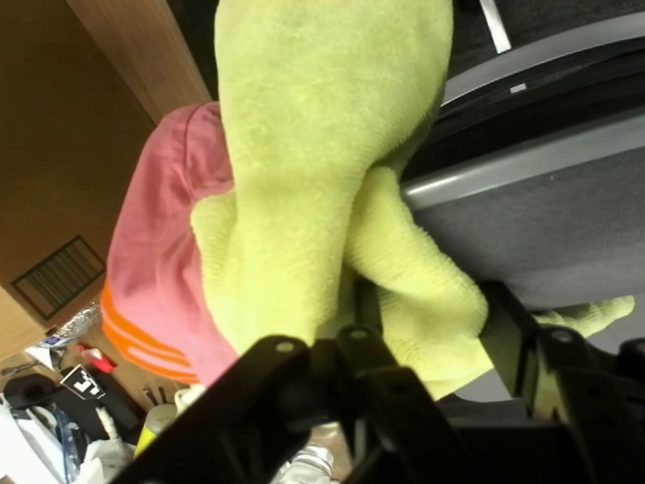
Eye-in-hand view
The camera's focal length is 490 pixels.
Compute the depth of the surface at [521, 162] in camera coordinates.
Answer:
14.2 cm
Is the towel seen at [324, 101] less than 23 cm from the camera? Reply YES or NO.
Answer:
YES
I need to know if the surface at [211, 324] is closer than 9 cm to the camera. Reply YES or NO.
Answer:
NO
Which is nearer in depth, the surface at [578, 393] or the pink shirt seen at [170, 249]?
Answer:
the surface at [578, 393]
How much distance separates the camera from the surface at [340, 109]?
Answer:
14.7 cm
